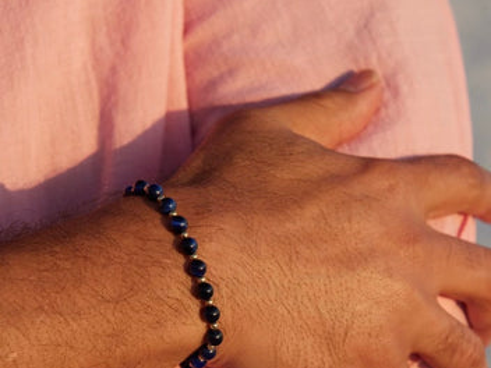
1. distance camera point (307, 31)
About 0.498 meters.
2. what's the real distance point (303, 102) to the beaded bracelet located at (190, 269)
About 0.094 meters.
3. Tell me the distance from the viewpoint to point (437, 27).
About 0.510 meters.
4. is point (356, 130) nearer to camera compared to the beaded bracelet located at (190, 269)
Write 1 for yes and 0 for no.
0
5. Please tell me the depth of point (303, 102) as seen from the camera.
About 0.490 meters.
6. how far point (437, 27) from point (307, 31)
About 0.052 meters.
